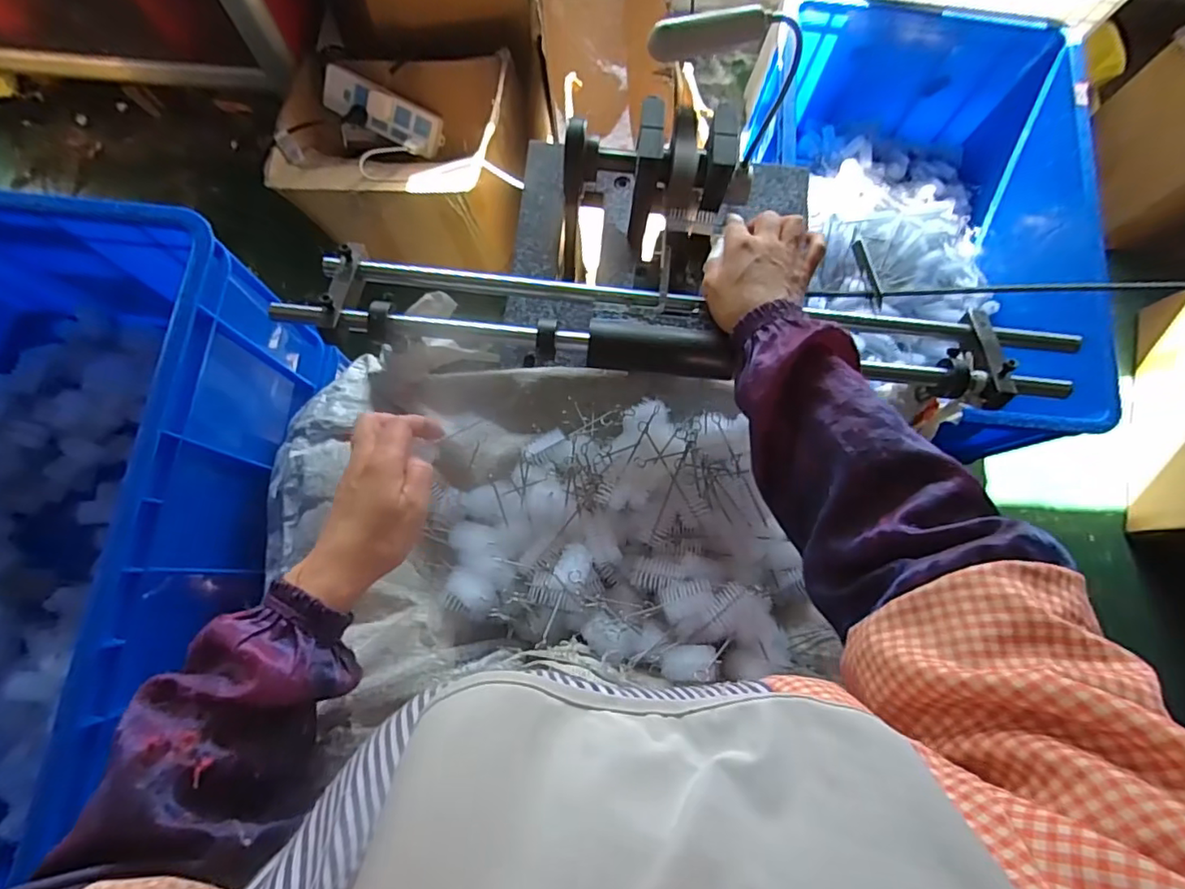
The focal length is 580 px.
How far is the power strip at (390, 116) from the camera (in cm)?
111.2
